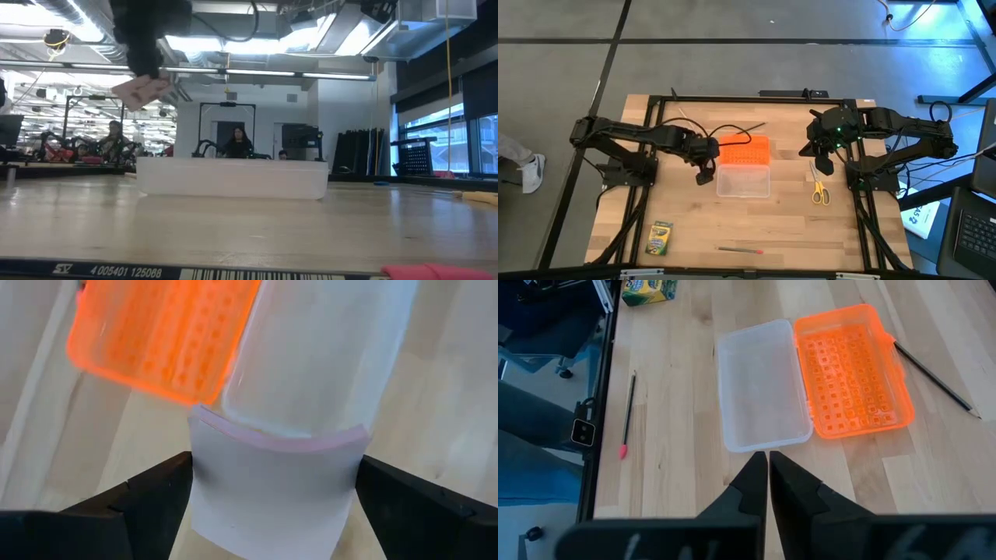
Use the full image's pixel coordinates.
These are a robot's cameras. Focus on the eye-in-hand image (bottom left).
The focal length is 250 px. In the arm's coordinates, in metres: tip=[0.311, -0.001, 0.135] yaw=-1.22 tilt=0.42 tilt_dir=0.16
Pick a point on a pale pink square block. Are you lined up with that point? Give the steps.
Pale pink square block: at (272, 490)
Spot straight below the gripper: (274, 466)
Gap right in the picture ≈ -0.002 m
Gap up in the picture ≈ -0.009 m
Picture right, in the arm's axes = (cos(yaw), sin(yaw)) = (cos(-1.22), sin(-1.22)) = (0.344, -0.939)
Picture up, in the arm's axes = (-sin(yaw), cos(yaw)) = (0.939, 0.344)
Move = gap right × picture right + gap up × picture up = -0.002 × (0.344, -0.939) + (-0.009) × (0.939, 0.344) = (-0.009, -0.001) m
New position = tip + move = (0.311, -0.001) + (-0.009, -0.001) = (0.302, -0.002) m
Length of the move = √((-0.009)² + (-0.001)²) = 0.009 m
Lined up (within 0.02 m)? 0.009 < 0.02, so yes
